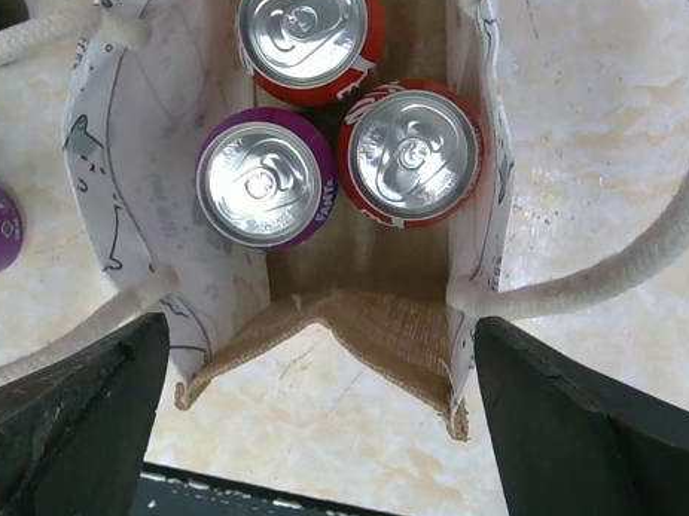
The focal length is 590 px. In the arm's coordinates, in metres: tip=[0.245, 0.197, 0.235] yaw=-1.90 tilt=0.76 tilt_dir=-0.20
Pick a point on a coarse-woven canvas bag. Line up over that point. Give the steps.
Coarse-woven canvas bag: at (418, 329)
Where the gripper would land: (369, 240)
Gap right in the picture ≈ 0.029 m
Gap up in the picture ≈ -0.038 m
Picture right, in the arm's axes = (cos(yaw), sin(yaw)) = (cos(-1.90), sin(-1.90)) = (-0.323, -0.946)
Picture up, in the arm's axes = (-sin(yaw), cos(yaw)) = (0.946, -0.323)
Move = gap right × picture right + gap up × picture up = 0.029 × (-0.323, -0.946) + (-0.038) × (0.946, -0.323) = (-0.045, -0.015) m
Goal = tip + move = (0.245, 0.197) + (-0.045, -0.015) = (0.200, 0.182) m
Distance to move = √((-0.045)² + (-0.015)²) = 0.047 m
Lined up before moving (within 0.02 m)? 0.047 ≥ 0.02, so no
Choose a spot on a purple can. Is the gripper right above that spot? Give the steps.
Purple can: at (267, 183)
Where the gripper would land: (369, 240)
Gap right in the picture ≈ -0.039 m
Gap up in the picture ≈ 0.035 m
Picture right, in the arm's axes = (cos(yaw), sin(yaw)) = (cos(-1.90), sin(-1.90)) = (-0.323, -0.946)
Picture up, in the arm's axes = (-sin(yaw), cos(yaw)) = (0.946, -0.323)
Move = gap right × picture right + gap up × picture up = -0.039 × (-0.323, -0.946) + 0.035 × (0.946, -0.323) = (0.046, 0.026) m
Goal = tip + move = (0.245, 0.197) + (0.046, 0.026) = (0.291, 0.223) m
Distance to move = √(0.046² + 0.026²) = 0.053 m
Lined up (within 0.02 m)? 0.053 ≥ 0.02, so no
